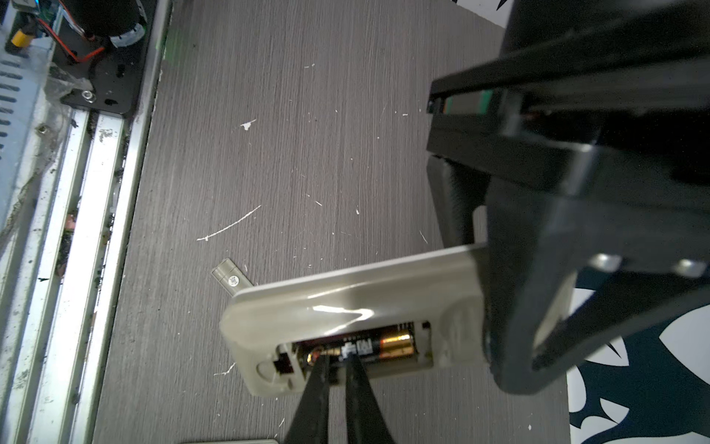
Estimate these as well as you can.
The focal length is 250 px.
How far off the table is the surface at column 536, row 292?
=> 10.9 inches
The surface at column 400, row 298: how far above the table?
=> 9.6 inches
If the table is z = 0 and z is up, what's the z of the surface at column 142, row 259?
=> 0.0 inches
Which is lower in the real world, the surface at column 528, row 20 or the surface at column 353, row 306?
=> the surface at column 353, row 306
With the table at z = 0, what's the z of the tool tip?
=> 8.9 inches
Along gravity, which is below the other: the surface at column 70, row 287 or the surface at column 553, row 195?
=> the surface at column 70, row 287
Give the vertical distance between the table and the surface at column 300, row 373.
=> 8.6 inches
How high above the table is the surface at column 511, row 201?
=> 11.1 inches
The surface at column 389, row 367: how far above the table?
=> 9.0 inches
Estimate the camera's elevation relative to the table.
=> 12.6 inches
